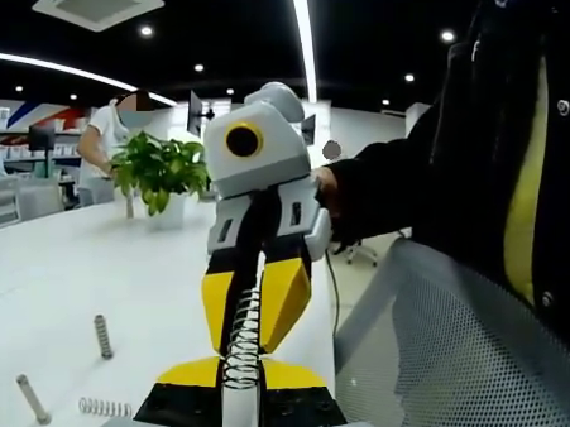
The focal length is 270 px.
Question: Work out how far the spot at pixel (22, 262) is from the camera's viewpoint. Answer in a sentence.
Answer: I'd say 0.400 meters.

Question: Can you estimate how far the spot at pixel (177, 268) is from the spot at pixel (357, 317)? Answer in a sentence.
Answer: It comes to 0.385 meters.

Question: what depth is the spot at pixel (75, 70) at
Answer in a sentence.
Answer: I'd estimate 2.909 meters.

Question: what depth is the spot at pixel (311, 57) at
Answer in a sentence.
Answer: The depth is 3.248 meters.

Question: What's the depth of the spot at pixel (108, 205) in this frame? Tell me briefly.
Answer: Close to 1.236 meters.

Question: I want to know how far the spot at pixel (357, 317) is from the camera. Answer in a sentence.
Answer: It's 0.342 meters away.

